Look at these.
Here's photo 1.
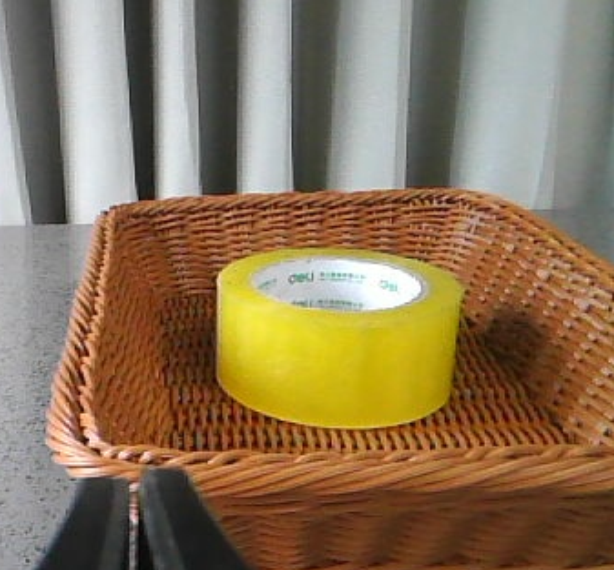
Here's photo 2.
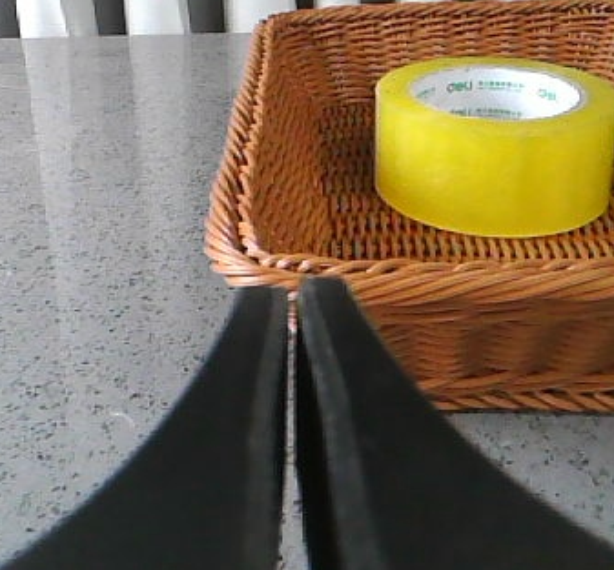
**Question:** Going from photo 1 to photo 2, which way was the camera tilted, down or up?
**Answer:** down

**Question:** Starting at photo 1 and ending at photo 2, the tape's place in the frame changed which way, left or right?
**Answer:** right

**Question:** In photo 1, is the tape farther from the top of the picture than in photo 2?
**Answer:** yes

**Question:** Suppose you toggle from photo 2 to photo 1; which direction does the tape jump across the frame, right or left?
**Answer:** left

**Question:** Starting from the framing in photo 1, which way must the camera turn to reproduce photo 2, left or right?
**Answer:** left

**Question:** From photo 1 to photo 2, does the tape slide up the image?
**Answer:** yes

